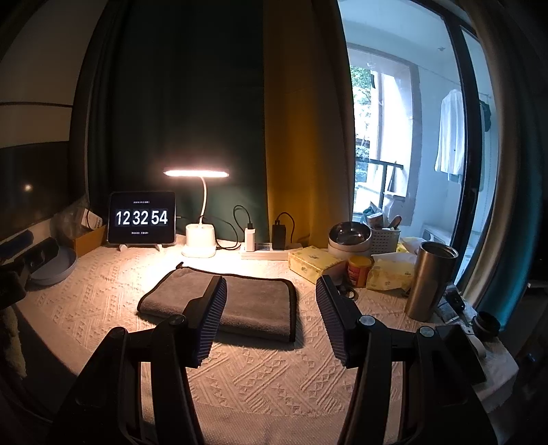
Let me know the depth of the surface at (140, 336).
A) 0.041 m
B) 0.016 m
C) 0.065 m
D) 0.026 m
C
State how much farther from the camera the surface at (153, 153) is than the surface at (260, 338).
A) 0.524 m
B) 0.299 m
B
Identify the one closer to the camera: the surface at (159, 302) or the surface at (137, 234).
A) the surface at (159, 302)
B) the surface at (137, 234)
A
What distance is the surface at (131, 291) from the camera at?
A) 0.758 m
B) 0.384 m
B
Work out how far the surface at (399, 314) is from the camera's viewpoint.
A) 0.777 m
B) 1.153 m
C) 0.353 m
D) 0.524 m
C
What is the direct line distance between the surface at (140, 336) and the surface at (131, 291)?
A) 0.429 m
B) 0.204 m
A
